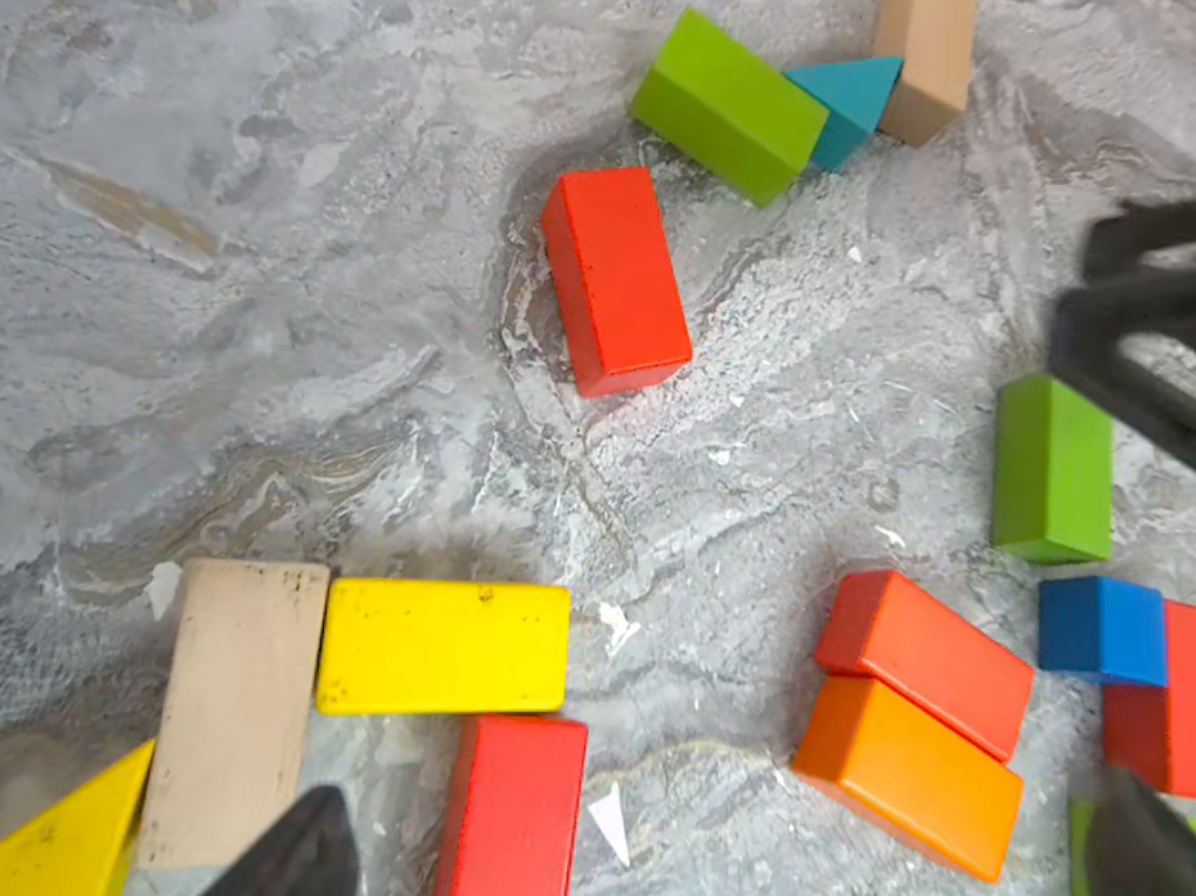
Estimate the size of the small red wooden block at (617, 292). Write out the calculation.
Physical size ≈ 6.2 cm
Edges: (592, 171), (638, 388)
Size in pixels = √((638 - 592)² + (388 - 171)²) = 222 px
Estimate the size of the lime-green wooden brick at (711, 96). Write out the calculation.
Physical size ≈ 5.8 cm
Edges: (658, 59), (806, 163)
Size in pixels = √((806 - 658)² + (163 - 59)²) = 181 px
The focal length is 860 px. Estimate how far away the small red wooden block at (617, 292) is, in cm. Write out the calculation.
Distance = focal length · physical size / size in pixels = 860 · 6.2 / 222 = 24.0 cm
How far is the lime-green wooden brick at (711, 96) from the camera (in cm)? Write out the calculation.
Distance = focal length · physical size / size in pixels = 860 · 5.8 / 181 = 27.6 cm
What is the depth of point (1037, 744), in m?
0.30
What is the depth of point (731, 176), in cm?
30.3
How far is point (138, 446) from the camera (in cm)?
22.1
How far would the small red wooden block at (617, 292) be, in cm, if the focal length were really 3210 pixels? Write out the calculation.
Distance = focal length · physical size / size in pixels = 3210 · 6.2 / 222 = 89.6 cm
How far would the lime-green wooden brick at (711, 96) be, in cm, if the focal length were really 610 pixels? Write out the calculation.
Distance = focal length · physical size / size in pixels = 610 · 5.8 / 181 = 19.5 cm
